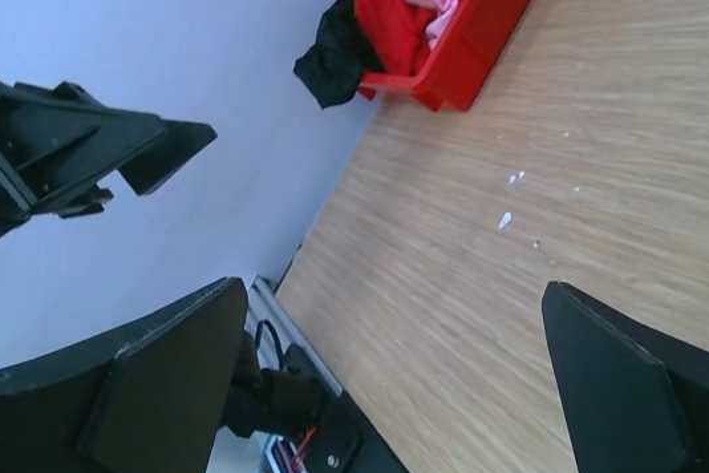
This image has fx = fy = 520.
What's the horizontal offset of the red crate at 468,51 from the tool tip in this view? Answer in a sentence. The sideways correction needed to align the end effector with the red crate at 468,51 is 70 mm right.
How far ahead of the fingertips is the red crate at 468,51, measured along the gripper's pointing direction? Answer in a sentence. To be level with the red crate at 468,51, the gripper must still advance 405 mm.
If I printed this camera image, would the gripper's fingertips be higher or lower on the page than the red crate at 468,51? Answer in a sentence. The gripper's fingertips are lower in the camera image.
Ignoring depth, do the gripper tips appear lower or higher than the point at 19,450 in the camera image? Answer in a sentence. In the camera image, the gripper tips appear higher than the point at 19,450.
